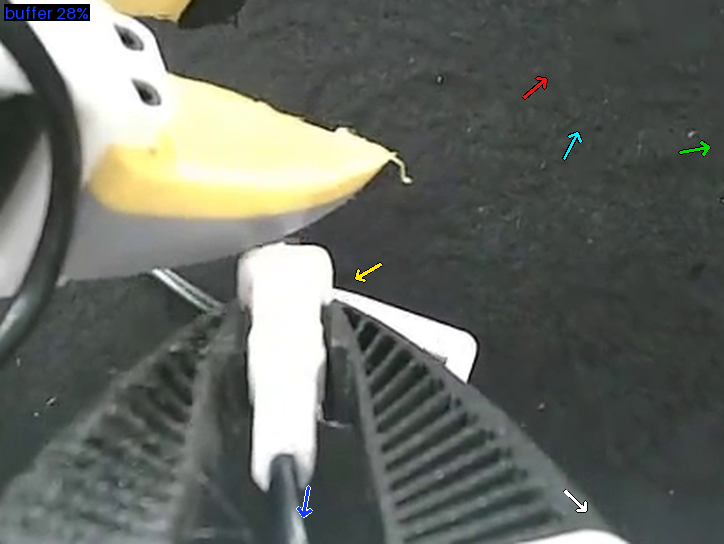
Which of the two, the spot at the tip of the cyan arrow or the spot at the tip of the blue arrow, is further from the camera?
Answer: It would be the spot at the tip of the cyan arrow.
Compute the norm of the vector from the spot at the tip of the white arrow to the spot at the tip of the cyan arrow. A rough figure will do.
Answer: My estimate is 165 mm.
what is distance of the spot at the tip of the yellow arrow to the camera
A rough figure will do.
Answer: 213 mm or so.
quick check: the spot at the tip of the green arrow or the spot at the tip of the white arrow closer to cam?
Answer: The spot at the tip of the white arrow sits closer.
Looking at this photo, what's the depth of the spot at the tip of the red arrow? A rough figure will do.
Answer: Maybe 239 mm.
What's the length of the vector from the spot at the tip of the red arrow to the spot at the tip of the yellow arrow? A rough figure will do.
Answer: Looks like 87 mm.
